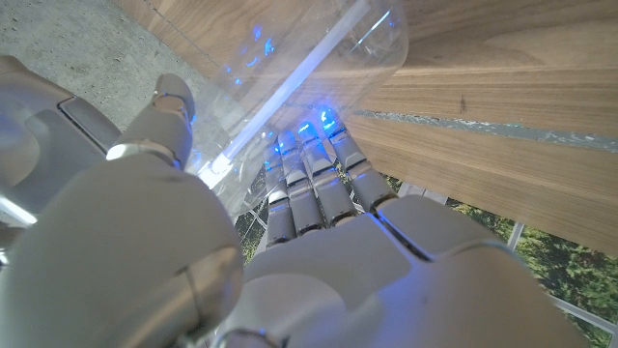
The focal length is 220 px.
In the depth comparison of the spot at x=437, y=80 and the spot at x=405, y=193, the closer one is the spot at x=437, y=80.
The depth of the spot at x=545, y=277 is 13 in.
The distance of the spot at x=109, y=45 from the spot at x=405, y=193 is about 33 in.
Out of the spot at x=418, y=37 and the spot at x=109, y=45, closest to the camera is the spot at x=418, y=37.
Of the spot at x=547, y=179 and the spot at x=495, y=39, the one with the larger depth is the spot at x=547, y=179.
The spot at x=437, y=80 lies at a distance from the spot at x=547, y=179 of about 7 in.
